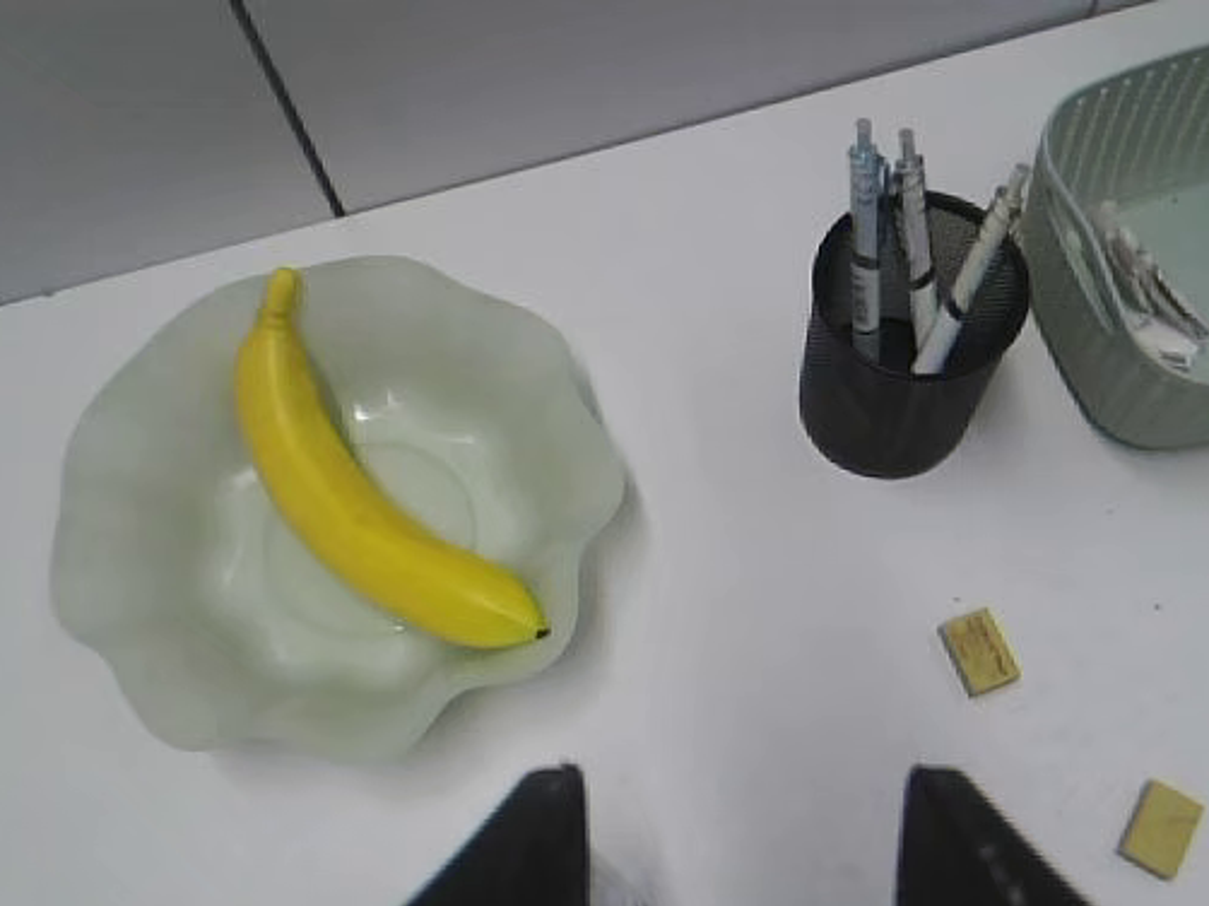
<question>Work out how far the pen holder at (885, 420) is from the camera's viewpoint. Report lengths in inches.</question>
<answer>Its depth is about 18.6 in.</answer>
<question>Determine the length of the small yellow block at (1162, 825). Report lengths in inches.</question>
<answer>close to 1.3 in</answer>
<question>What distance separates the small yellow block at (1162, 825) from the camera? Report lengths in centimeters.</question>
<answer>Close to 46.1 cm.</answer>
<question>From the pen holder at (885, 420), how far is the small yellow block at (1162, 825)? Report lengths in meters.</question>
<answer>It's about 0.190 m.</answer>
